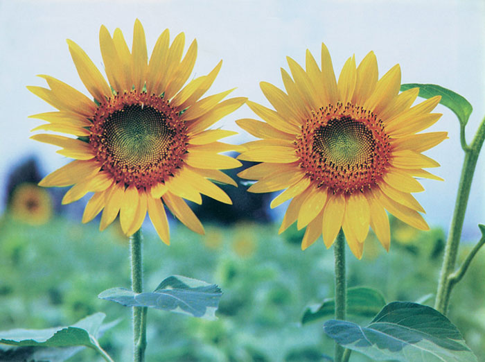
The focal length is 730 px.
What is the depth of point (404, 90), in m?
0.757
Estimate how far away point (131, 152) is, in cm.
75.7
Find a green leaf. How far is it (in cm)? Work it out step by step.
Location: (172, 297)
Opposite edges: (99, 295), (219, 297)
Span in the image = sqrt((219 - 99)^2 + (297 - 295)^2) = 120 px
Real span: about 10.9 cm
Depth = focal length * real span / span in the image = 730 * 10.9 / 120 = 66.3 cm
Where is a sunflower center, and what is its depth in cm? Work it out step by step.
Location: (344, 148)
Opposite edges: (298, 135), (388, 162)
Span in the image = sqrt((388 - 298)^2 + (162 - 135)^2) = 94 px
Real span: about 9.7 cm
Depth = focal length * real span / span in the image = 730 * 9.7 / 94 = 75.3 cm
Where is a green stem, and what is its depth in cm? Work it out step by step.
Location: (340, 287)
Opposite edges: (340, 230), (340, 360)
Span in the image = 360 - 230 = 130 px
Real span: about 13.0 cm
Depth = focal length * real span / span in the image = 730 * 13.0 / 130 = 73.0 cm
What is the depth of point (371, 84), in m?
0.742
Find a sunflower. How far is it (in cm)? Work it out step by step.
Location: (138, 132)
Opposite edges: (100, 28), (198, 232)
Span in the image = sqrt((198 - 100)^2 + (232 - 28)^2) = 226 px
Real span: about 23.0 cm
Depth = focal length * real span / span in the image = 730 * 23.0 / 226 = 74.3 cm
